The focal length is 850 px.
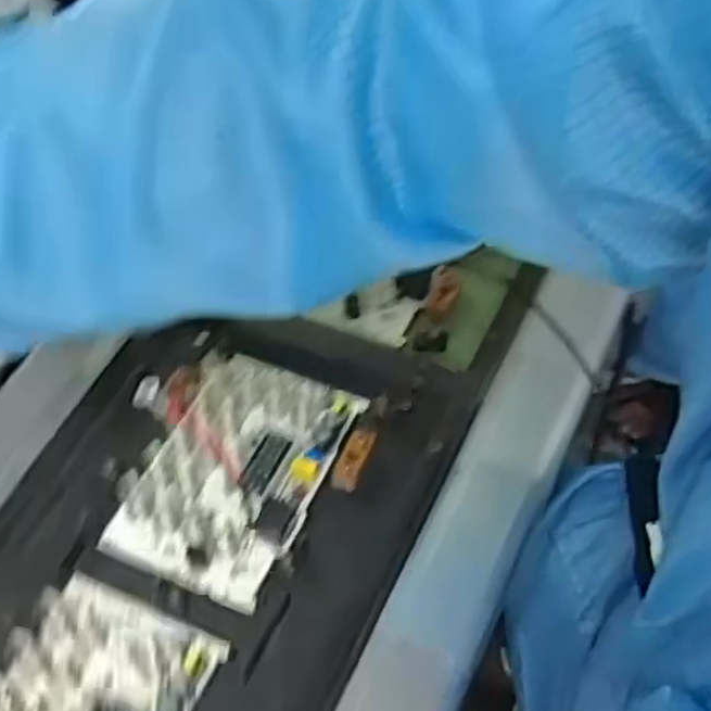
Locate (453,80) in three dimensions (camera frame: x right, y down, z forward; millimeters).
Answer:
(29, -82, 282)

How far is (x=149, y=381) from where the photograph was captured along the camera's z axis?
470 millimetres

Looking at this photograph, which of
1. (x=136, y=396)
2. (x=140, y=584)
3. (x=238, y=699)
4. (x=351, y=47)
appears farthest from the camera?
(x=136, y=396)

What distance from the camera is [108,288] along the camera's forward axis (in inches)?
13.34

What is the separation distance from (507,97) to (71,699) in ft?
0.995

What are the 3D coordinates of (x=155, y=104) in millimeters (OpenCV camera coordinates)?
(-68, -82, 298)

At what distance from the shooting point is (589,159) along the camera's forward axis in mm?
275

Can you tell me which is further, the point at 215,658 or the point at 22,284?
the point at 215,658

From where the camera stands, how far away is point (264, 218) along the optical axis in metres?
0.328

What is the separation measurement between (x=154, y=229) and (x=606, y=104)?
16.1cm

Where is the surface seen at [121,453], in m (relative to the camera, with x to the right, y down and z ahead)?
(-0.129, 0.054, 0.456)

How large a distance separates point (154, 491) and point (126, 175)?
0.182 m

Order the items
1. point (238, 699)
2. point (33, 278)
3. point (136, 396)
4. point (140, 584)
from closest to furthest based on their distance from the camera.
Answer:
point (33, 278)
point (238, 699)
point (140, 584)
point (136, 396)

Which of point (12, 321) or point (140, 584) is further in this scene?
point (140, 584)

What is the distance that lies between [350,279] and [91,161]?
10.7 cm

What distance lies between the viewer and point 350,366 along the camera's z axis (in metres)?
0.498

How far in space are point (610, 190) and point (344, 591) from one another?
0.218 metres

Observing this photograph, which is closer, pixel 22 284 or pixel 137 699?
pixel 22 284

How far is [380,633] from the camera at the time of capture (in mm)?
385

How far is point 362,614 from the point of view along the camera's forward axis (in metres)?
0.392

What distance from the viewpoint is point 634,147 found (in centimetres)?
27.2

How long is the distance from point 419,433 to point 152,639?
17.6 cm

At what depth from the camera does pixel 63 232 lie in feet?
1.059
